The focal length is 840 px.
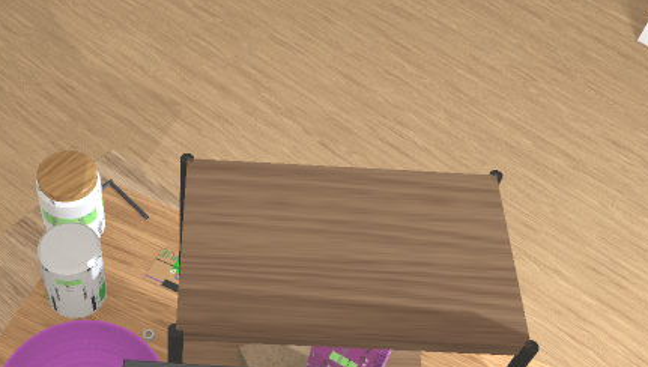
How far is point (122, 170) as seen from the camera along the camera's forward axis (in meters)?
1.17

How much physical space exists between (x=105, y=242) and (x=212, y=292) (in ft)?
1.47

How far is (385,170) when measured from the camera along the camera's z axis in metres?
0.80

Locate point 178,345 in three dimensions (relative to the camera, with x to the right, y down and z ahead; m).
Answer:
(-0.119, 0.132, 0.675)

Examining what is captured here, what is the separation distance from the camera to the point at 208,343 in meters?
1.01

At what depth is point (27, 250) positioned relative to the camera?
1.07 m

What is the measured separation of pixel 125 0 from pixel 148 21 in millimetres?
112

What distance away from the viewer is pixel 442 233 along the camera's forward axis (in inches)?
30.18

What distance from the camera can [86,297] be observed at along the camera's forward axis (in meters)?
0.99

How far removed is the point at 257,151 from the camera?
216.1 cm

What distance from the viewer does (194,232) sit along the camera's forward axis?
728 mm

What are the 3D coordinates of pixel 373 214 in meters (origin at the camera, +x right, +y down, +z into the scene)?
(0.044, 0.028, 0.769)

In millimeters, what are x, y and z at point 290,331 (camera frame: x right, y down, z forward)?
(-27, 121, 682)

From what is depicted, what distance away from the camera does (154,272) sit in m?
1.08
